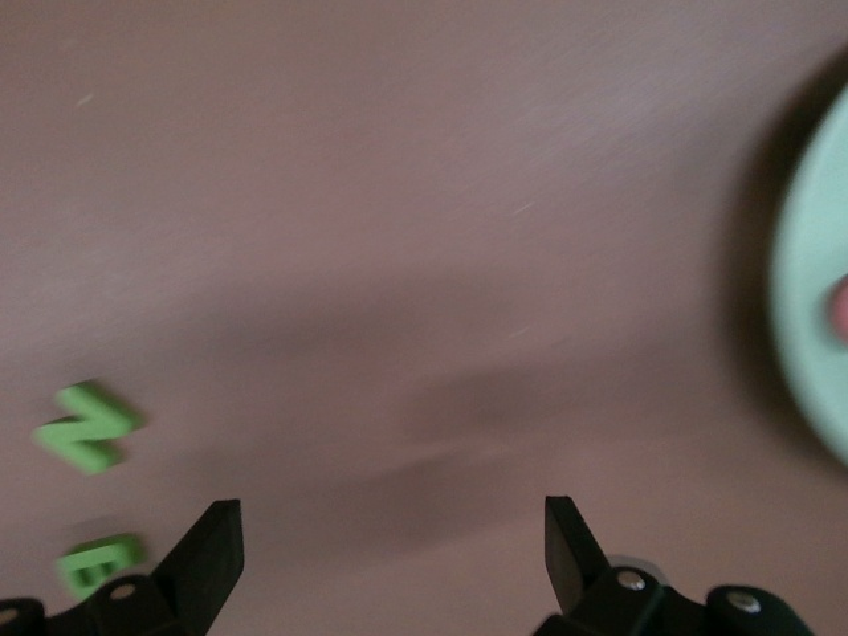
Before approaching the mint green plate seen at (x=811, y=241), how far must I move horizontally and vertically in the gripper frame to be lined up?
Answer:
It's 15.8 cm right and 8.6 cm up in the gripper's frame.
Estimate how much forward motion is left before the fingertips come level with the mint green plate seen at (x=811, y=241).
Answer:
I'd say 3.8 cm.
